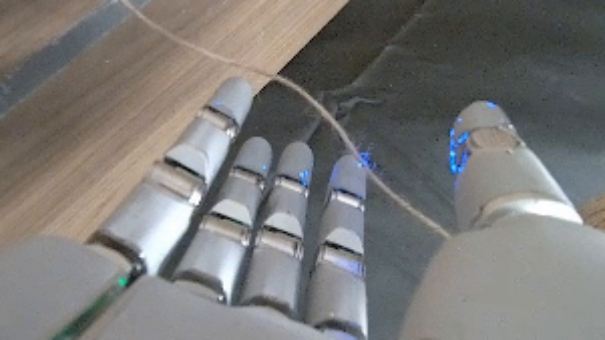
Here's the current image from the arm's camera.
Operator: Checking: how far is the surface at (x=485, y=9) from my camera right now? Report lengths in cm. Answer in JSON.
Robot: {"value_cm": 66.2}
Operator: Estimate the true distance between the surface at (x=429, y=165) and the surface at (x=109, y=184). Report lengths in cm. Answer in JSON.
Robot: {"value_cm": 35.4}
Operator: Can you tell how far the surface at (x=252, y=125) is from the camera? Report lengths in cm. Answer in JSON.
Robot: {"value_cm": 49.2}
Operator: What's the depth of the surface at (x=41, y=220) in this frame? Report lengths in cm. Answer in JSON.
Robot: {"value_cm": 27.0}
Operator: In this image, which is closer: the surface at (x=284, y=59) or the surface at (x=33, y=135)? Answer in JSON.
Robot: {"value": "surface at (x=33, y=135)"}
